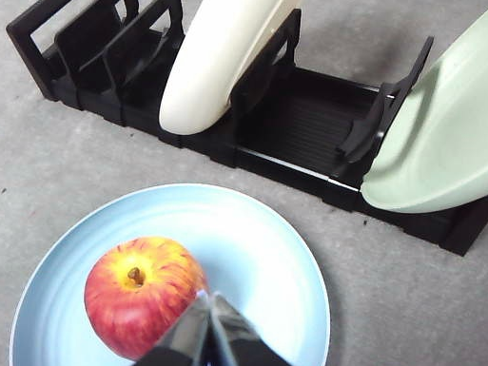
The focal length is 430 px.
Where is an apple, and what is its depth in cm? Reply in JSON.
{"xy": [146, 279], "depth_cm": 23.1}
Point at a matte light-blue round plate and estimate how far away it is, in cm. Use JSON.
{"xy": [256, 260], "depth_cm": 30.1}
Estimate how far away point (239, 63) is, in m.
0.25
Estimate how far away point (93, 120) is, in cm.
40.7
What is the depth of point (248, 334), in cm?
10.4
